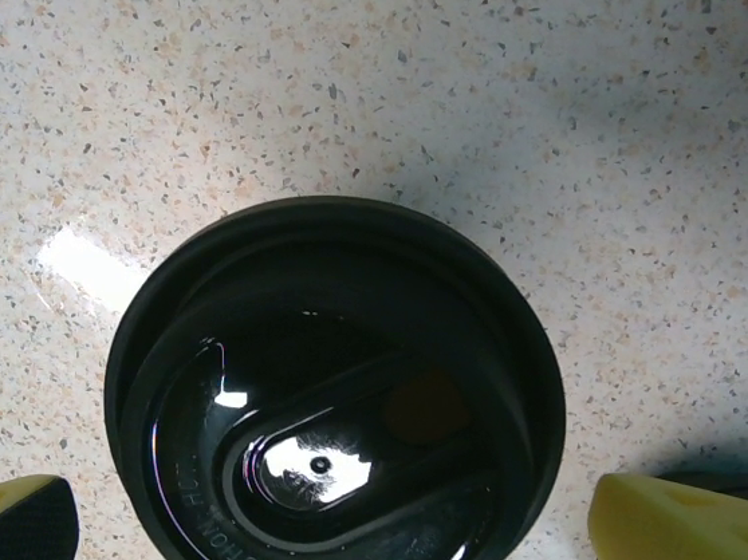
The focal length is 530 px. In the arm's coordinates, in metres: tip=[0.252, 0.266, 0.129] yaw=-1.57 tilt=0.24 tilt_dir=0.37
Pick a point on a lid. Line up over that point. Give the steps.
Lid: at (334, 407)
Spot straight below the gripper: (328, 500)
Gap right in the picture ~ 0.001 m
Gap up in the picture ~ 0.019 m
Picture right, in the arm's axes = (cos(yaw), sin(yaw)) = (cos(-1.57), sin(-1.57)) = (0.001, -1.000)
Picture up, in the arm's axes = (-sin(yaw), cos(yaw)) = (1.000, 0.001)
Move = gap right * picture right + gap up * picture up = 0.001 * (0.001, -1.000) + 0.019 * (1.000, 0.001) = (0.019, -0.001) m
Goal = tip + move = (0.252, 0.266) + (0.019, -0.001) = (0.271, 0.265) m
Length of the move = sqrt(0.019**2 + (-0.001)**2) = 0.019 m
Lined up to begin with (within 0.02 m)? 0.019 < 0.02, so yes
